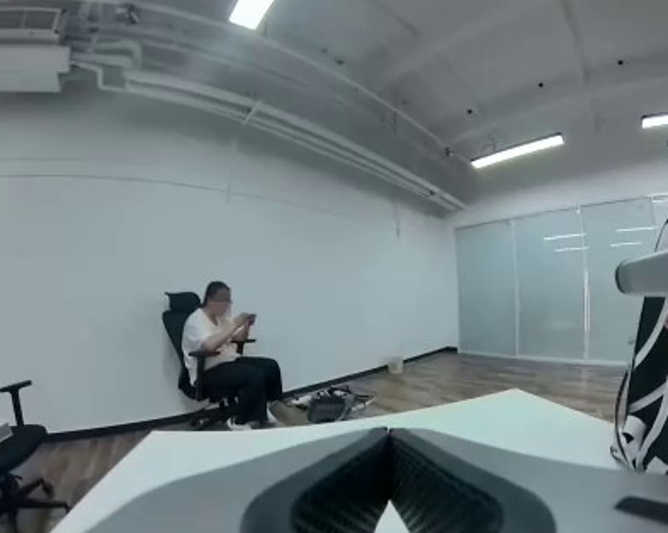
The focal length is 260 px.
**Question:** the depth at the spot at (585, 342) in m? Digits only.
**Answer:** 2.52

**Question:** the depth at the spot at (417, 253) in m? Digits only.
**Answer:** 4.17

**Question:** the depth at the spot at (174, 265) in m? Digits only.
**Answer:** 2.13

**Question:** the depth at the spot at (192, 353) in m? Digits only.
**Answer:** 1.71

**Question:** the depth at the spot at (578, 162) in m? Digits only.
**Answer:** 2.86

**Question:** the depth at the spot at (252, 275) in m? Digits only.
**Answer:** 2.56

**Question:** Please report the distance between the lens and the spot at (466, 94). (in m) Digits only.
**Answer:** 2.95

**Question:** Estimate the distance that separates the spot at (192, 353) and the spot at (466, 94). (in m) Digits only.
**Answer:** 4.25

